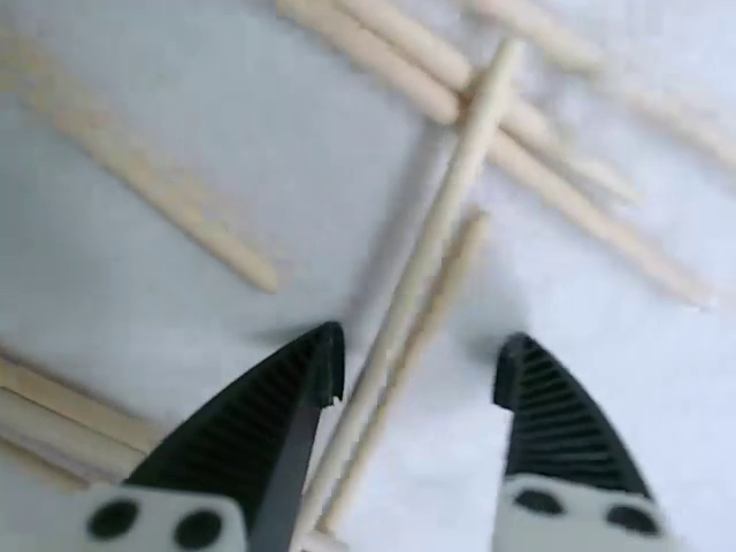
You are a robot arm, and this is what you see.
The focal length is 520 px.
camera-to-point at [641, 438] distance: 14 cm
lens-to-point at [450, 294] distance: 13 cm
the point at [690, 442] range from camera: 14 cm
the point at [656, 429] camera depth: 14 cm
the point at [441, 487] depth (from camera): 15 cm
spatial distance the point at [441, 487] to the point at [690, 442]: 7 cm
